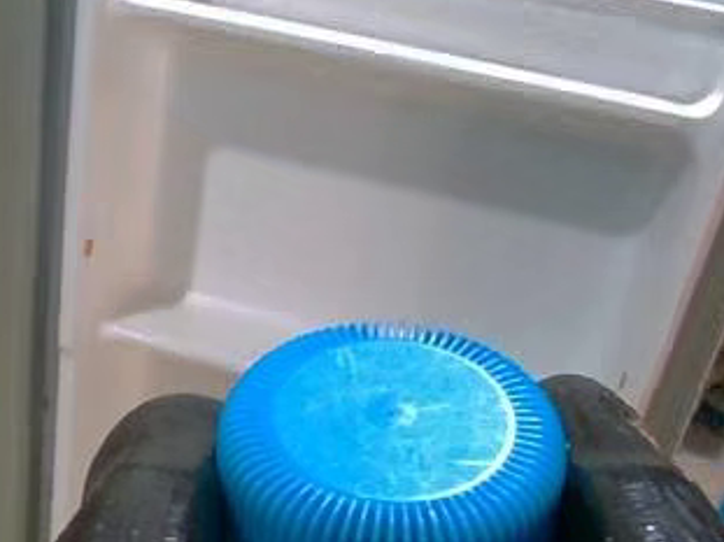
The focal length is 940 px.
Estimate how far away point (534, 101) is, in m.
0.514
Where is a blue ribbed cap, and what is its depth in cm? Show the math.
Position in the image: (389, 457)
Endpoints: (226, 495), (557, 495)
Size in the image = 557 - 226 = 331 px
True size ≈ 2.7 cm
Distance = focal length × true size / size in the image = 940 × 2.7 / 331 = 7.7 cm
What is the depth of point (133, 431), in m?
0.085
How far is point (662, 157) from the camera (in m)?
0.502
